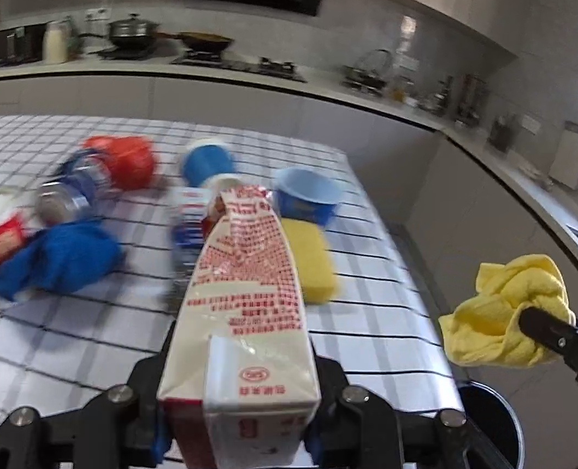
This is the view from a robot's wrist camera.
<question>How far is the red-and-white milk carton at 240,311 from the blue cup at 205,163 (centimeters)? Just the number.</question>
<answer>30.3</answer>
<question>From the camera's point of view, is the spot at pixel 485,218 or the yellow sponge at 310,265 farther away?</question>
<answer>spot at pixel 485,218</answer>
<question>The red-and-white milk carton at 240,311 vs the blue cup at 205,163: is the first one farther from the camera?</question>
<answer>no</answer>
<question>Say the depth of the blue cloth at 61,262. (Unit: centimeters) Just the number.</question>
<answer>20.3</answer>
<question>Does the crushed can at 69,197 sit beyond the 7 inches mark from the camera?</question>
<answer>yes</answer>
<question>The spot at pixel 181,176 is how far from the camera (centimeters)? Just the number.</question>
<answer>42.0</answer>
